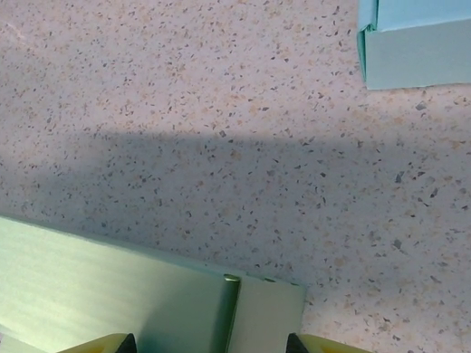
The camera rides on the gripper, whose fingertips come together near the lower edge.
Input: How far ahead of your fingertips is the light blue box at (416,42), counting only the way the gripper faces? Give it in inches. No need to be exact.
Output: The remaining forward travel before the fingers are even with the light blue box at (416,42) is 4in.
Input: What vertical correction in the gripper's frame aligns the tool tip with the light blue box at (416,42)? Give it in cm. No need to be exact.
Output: For the arm to point straight at the light blue box at (416,42), its up/down shift in gripper coordinates is 7cm up.
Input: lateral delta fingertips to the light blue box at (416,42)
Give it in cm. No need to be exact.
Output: Taken left-right from the claw, the light blue box at (416,42) is located 8cm to the right.
